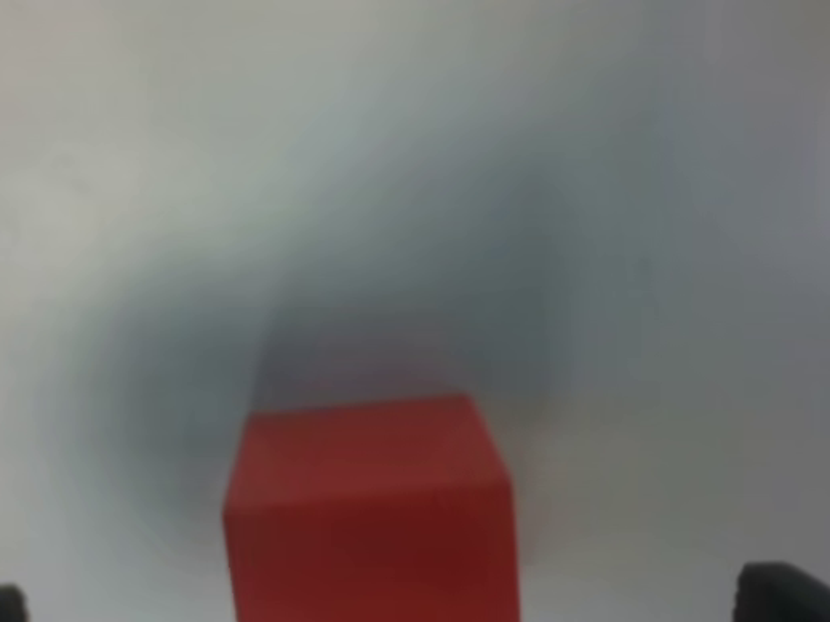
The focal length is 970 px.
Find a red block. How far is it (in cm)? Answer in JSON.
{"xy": [371, 526], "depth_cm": 12.9}
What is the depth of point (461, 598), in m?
0.131
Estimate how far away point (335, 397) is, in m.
0.167
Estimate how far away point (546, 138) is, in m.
0.157
